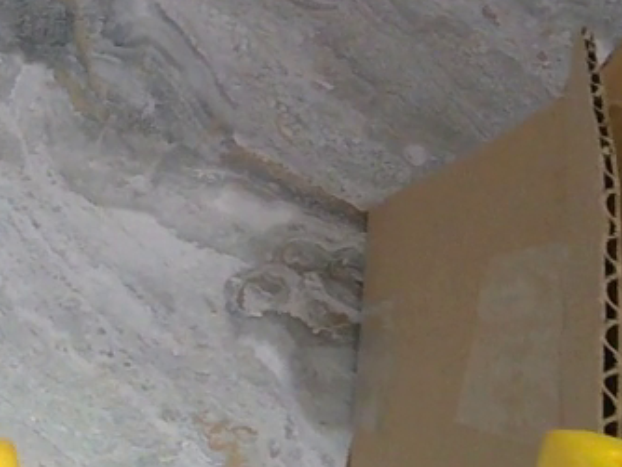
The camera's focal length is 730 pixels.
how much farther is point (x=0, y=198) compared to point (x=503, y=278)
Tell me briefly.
The gap is 3.9 inches.

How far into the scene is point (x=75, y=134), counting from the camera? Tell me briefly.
That's 12.2 inches.

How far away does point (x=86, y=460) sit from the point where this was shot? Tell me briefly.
I'd estimate 11.8 inches.

